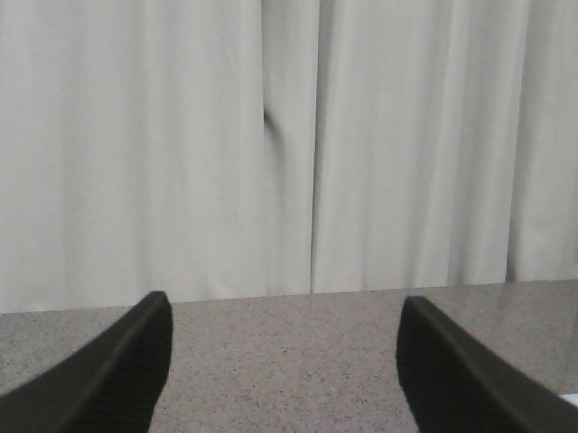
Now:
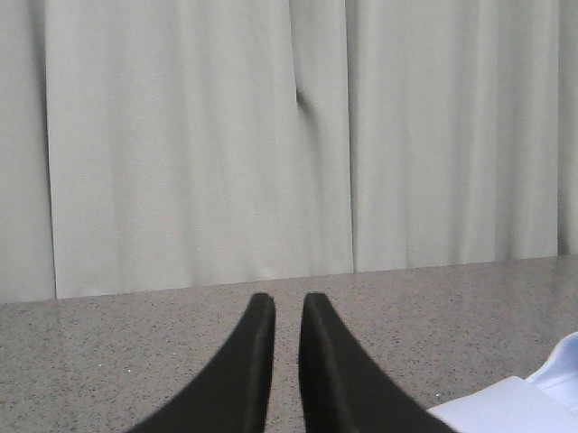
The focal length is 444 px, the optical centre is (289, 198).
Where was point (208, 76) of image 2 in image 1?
[173, 88]
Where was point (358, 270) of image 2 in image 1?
[315, 291]
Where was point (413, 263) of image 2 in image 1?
[368, 286]
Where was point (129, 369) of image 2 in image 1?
hidden
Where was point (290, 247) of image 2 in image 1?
[248, 266]
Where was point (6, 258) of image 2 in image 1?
out of view
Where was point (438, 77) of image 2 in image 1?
[405, 104]
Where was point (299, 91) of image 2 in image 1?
[267, 109]
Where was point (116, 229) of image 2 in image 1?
[65, 243]
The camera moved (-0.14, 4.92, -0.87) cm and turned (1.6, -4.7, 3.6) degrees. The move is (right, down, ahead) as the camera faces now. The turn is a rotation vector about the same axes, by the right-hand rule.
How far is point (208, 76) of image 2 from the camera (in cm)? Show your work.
Same point in image 1: (173, 88)
Lens distortion: small
Corrected for the turn = (173, 88) rotated by (-1.6, 4.7, -3.6) degrees = (206, 109)
Parallax in y = 109 - 76 = 33 px
Pixels from centre = 109 - 198 = -89 px
Depth = (focal length * move down - pixels from centre * move ahead) / parallax = (444 * 4.92 - (-89) * (-0.87)) / 33 = (2184.48 - 77.43) / 33 = 2107.05 / 33 = 63.9 cm
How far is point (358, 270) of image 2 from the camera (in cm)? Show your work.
Same point in image 1: (315, 291)
Lens distortion: small
Corrected for the turn = (315, 291) rotated by (-1.6, 4.7, -3.6) degrees = (358, 302)
Parallax in y = 302 - 270 = 32 px
Pixels from centre = 302 - 198 = 104 px
Depth = (focal length * move down - pixels from centre * move ahead) / parallax = (444 * 4.92 - 104 * (-0.87)) / 32 = (2184.48 - (-90.48)) / 32 = 2274.96 / 32 = 71.1 cm
